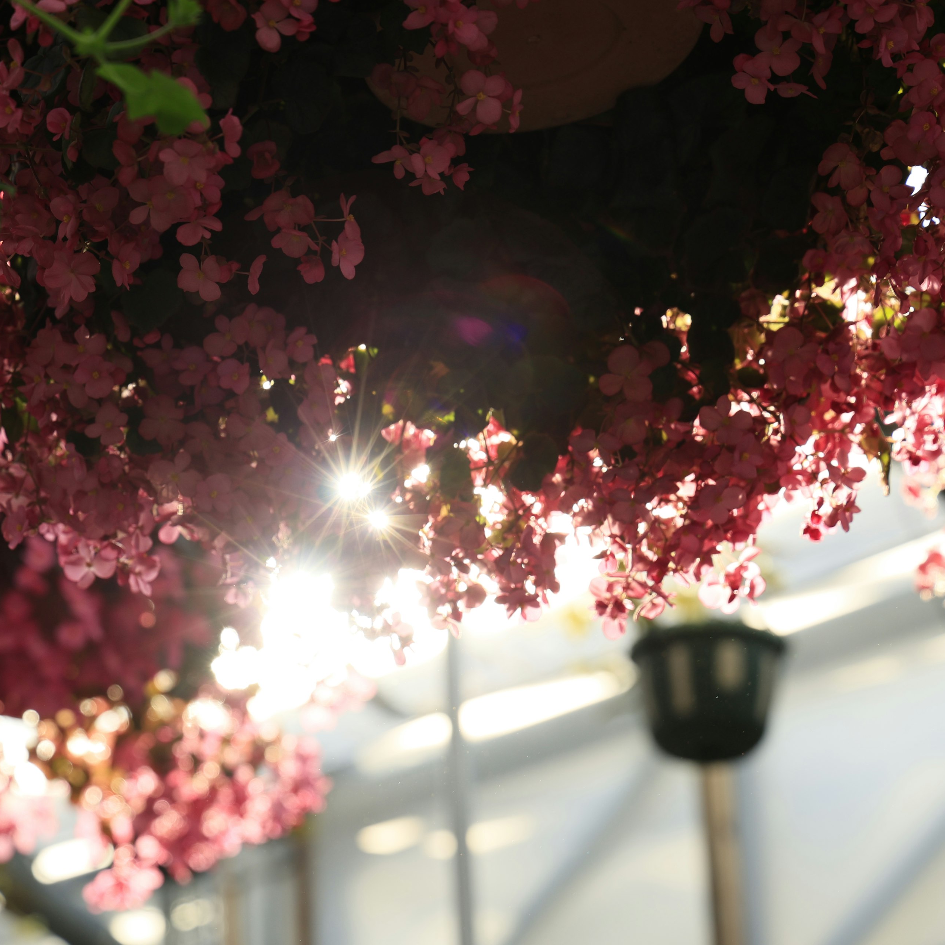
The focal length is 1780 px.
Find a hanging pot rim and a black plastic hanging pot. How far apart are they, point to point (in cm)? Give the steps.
Hanging pot rim: pixel (706, 633), depth ≈ 295.1 cm
Black plastic hanging pot: pixel (708, 687), depth ≈ 293.6 cm
Offset in the image plane ≈ 8.8 cm
Depth offset = 295.1 - 293.6 = 1.5 cm
Total distance = √(offset in the image plane² + depth offset²) = √(8.8² + 1.5²) = 8.9 cm
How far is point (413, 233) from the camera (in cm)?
145.2
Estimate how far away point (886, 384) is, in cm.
151.1
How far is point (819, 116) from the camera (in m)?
1.435
